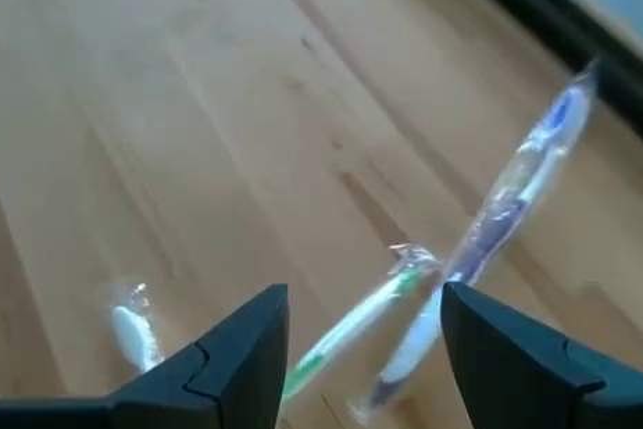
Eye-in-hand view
Would a coin placed midway between the blue wrapped toothbrush near (508, 200) and the green wrapped toothbrush near (354, 318) be on the right of the green wrapped toothbrush near (354, 318) in the photo?
A) no B) yes
Answer: B
In a Cartesian frame with y pointing up over the image, would subtracting the y of the blue wrapped toothbrush near (508, 200) from the y of the green wrapped toothbrush near (354, 318) give a negative or positive number?
A) positive B) negative
Answer: B
If the photo were cut vertically halfway between the green wrapped toothbrush near (354, 318) and the blue wrapped toothbrush near (508, 200), would the blue wrapped toothbrush near (508, 200) be on the left or right piece?
A) left B) right
Answer: B
